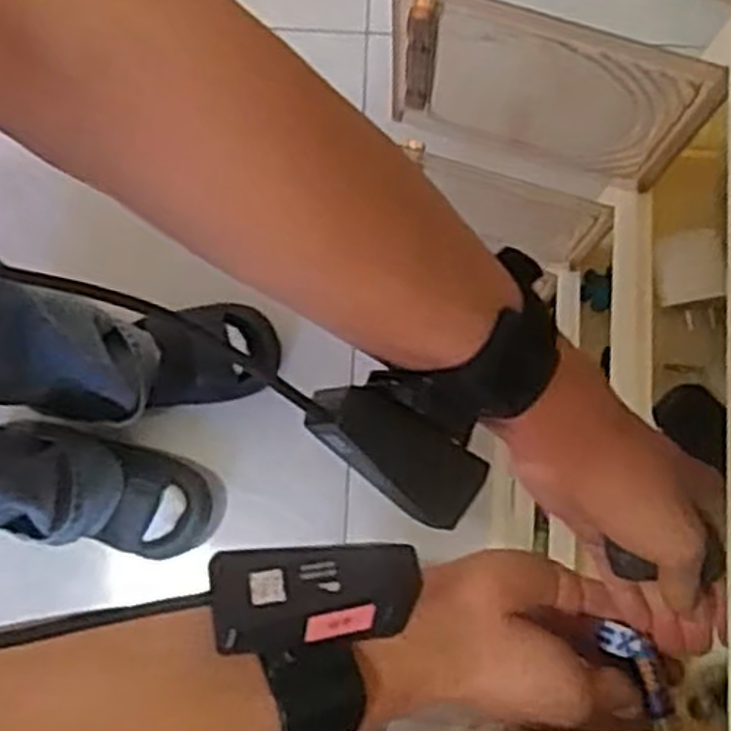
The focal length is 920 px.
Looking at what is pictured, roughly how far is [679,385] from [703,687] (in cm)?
16.3

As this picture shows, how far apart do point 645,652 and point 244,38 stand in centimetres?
35.8

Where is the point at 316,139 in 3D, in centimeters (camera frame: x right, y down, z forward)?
(-1.4, -6.7, 27.2)

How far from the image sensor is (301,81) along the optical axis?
26.6 cm

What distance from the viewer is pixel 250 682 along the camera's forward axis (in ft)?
1.08

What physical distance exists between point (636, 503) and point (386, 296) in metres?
0.15

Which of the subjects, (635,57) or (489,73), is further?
(489,73)

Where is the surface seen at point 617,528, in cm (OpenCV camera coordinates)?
(10.7, 6.9, 39.1)

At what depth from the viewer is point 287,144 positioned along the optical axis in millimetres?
267

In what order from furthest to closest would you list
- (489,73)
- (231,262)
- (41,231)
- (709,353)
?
(41,231) > (709,353) > (489,73) > (231,262)

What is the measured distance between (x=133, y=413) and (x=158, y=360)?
0.07 meters

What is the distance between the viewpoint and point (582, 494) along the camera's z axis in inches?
15.33

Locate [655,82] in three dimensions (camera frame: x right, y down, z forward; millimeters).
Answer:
(129, -125, 398)

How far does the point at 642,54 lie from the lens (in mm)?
385

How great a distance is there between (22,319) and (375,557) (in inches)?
24.28

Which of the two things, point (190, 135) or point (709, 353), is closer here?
point (190, 135)

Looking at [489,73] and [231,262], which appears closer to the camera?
[231,262]

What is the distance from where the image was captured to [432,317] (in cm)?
32.3

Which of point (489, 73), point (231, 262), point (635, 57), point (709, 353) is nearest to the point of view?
point (231, 262)

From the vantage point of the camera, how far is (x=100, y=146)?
0.26 m

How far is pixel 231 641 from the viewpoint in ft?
1.01

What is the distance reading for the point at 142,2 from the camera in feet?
0.76

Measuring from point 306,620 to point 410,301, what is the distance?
0.11m
